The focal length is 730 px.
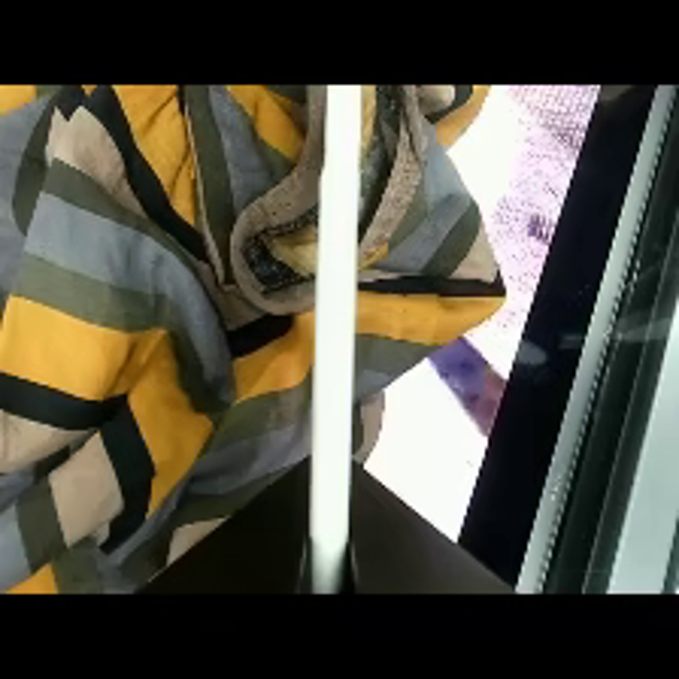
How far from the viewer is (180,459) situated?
0.876 feet

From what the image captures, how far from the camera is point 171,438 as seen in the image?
0.882ft

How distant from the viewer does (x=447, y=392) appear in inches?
14.14

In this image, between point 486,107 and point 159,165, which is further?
point 486,107

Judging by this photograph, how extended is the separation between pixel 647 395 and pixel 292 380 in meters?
0.205

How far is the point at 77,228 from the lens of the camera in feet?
0.857

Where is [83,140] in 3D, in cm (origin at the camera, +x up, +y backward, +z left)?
(7.7, -26.5, 8.5)

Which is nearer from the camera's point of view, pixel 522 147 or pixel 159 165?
pixel 159 165

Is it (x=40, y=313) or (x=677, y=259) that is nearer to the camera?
(x=40, y=313)

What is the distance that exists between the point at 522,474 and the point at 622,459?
5.7 cm

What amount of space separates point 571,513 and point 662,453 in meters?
0.061

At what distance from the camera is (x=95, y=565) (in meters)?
0.267

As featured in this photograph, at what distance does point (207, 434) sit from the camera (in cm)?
27.7

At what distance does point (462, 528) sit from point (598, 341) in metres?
0.127

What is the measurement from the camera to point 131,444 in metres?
0.264

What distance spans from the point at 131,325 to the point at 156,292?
0.052 feet

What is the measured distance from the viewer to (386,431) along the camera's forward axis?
13.67 inches

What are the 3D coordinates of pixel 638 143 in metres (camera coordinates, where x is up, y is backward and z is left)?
(0.120, -0.418, -0.185)

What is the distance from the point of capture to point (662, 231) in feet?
1.331

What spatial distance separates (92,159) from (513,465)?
237mm

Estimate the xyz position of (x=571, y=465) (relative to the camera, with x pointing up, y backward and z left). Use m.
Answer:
(-0.057, -0.366, -0.128)
